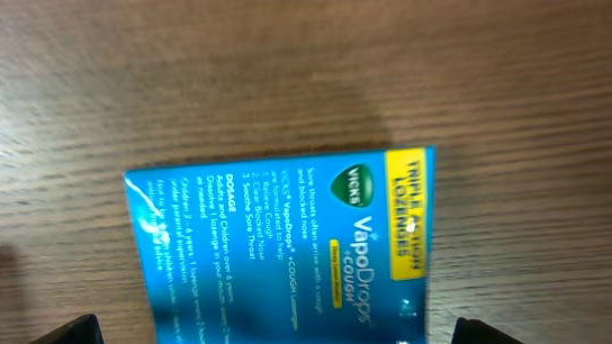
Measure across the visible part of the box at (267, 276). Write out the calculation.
Real size ≈ 7.6 cm
Edge pixels: (145, 278), (425, 275)
Size in pixels = sqrt((425 - 145)^2 + (278 - 275)^2) = 280 px
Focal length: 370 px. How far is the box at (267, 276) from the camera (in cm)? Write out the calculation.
Distance from the camera = focal length * real size / size in pixels = 370 * 7.6 / 280 = 10.0 cm
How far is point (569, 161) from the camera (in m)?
0.13
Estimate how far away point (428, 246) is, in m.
0.10
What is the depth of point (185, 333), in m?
0.10
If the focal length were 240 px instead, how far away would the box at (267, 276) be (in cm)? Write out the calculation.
Distance from the camera = focal length * real size / size in pixels = 240 * 7.6 / 280 = 6.5 cm
